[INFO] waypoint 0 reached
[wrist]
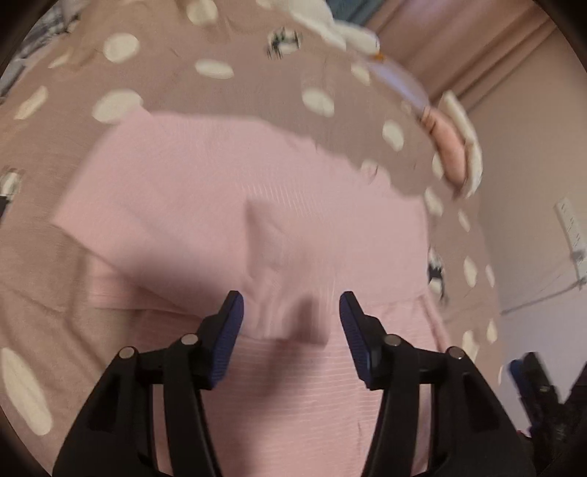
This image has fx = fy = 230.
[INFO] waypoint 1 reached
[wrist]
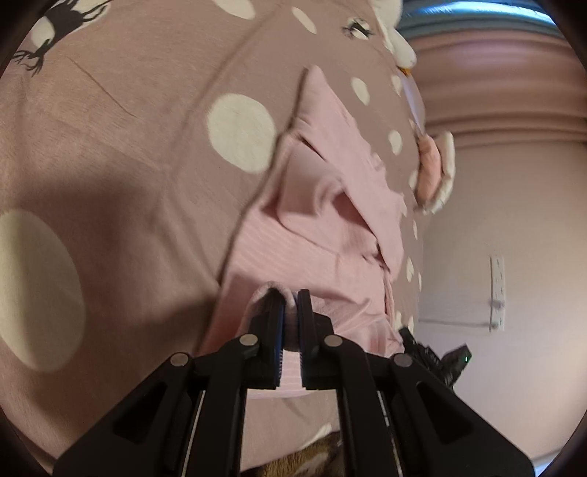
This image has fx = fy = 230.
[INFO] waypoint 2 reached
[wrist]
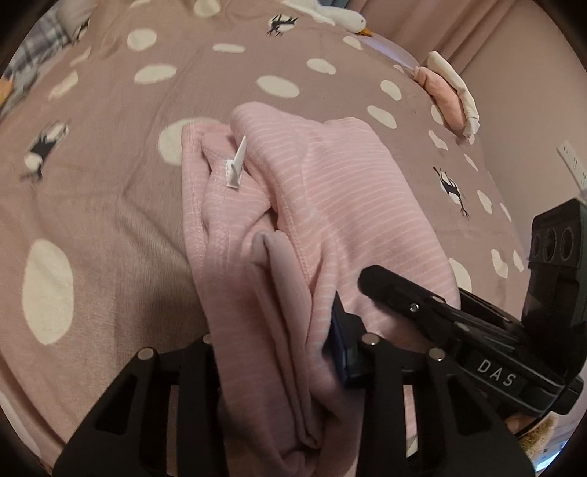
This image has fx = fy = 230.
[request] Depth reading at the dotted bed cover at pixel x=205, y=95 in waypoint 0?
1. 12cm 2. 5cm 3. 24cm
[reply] 3
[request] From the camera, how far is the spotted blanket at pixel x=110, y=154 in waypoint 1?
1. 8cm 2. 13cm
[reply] 1
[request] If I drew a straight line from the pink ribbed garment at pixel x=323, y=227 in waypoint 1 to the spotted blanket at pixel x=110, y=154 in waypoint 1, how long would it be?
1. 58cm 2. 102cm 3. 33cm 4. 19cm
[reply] 4
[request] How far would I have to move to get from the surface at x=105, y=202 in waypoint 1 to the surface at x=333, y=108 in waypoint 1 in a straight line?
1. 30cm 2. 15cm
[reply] 1
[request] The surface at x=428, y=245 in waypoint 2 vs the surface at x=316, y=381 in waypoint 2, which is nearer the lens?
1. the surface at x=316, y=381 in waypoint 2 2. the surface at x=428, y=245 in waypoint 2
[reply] 1
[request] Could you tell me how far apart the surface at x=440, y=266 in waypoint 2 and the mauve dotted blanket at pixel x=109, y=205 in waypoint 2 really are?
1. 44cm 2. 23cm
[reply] 2
